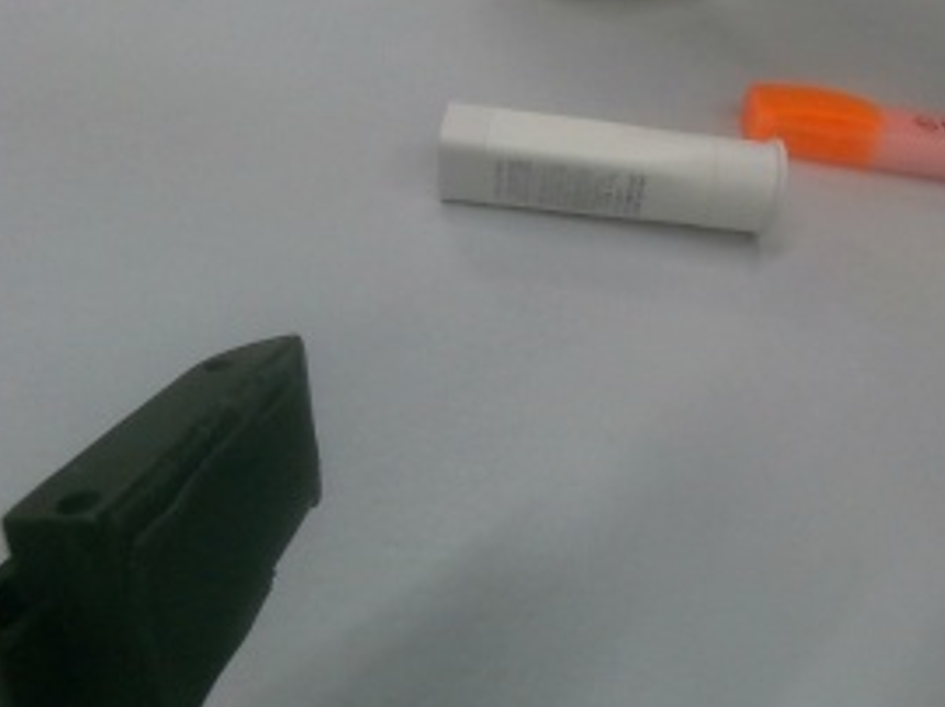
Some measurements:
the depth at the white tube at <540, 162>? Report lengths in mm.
About 192 mm.
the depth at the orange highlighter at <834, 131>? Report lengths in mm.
About 237 mm.
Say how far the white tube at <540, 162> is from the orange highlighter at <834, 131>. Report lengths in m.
~0.102 m
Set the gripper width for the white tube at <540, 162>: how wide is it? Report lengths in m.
0.022 m, roughly.
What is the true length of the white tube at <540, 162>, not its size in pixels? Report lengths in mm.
Looks like 86 mm.
